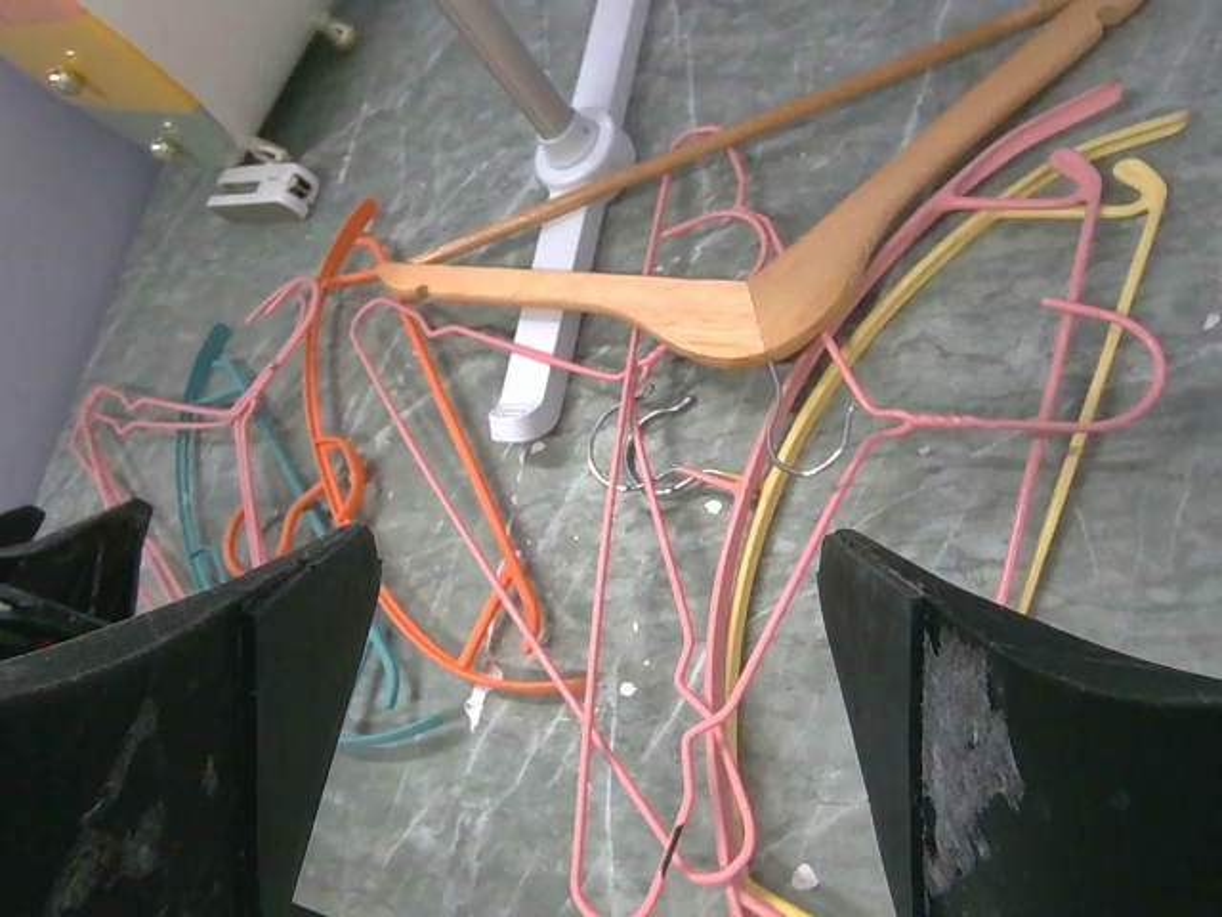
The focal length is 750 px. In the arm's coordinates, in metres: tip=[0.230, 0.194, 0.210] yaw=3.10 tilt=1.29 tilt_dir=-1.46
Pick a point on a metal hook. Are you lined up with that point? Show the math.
Metal hook: at (774, 411)
Going straight down, the gripper lands at: (839, 649)
Offset right in the image ≈ -0.016 m
Offset up in the image ≈ 0.105 m
Image right, in the arm's axes = (cos(yaw), sin(yaw)) = (cos(3.10), sin(3.10)) = (-0.999, 0.042)
Image up, in the arm's axes = (-sin(yaw), cos(yaw)) = (-0.042, -0.999)
Move = offset right × image right + offset up × image up = -0.016 × (-0.999, 0.042) + 0.105 × (-0.042, -0.999) = (0.012, -0.106) m
Target = tip + move = (0.230, 0.194) + (0.012, -0.106) = (0.242, 0.088) m
Distance to move = √(0.012² + (-0.106)²) = 0.107 m
Lined up (within 0.02 m)? 0.107 ≥ 0.02, so no
